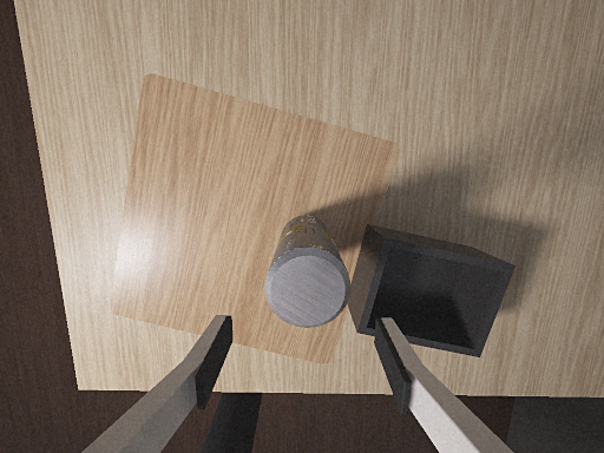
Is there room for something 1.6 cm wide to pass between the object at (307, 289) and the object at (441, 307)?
Yes
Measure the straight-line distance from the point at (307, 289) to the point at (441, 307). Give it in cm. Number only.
21.3
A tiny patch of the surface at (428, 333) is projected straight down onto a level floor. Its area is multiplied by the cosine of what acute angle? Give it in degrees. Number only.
90
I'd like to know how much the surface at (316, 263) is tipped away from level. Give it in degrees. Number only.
1
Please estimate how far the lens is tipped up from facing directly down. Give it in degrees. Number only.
11
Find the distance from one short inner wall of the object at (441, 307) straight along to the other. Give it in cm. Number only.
10.4
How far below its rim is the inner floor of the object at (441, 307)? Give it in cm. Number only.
5.5
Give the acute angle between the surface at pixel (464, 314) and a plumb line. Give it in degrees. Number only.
0
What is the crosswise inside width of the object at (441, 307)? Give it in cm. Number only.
7.7
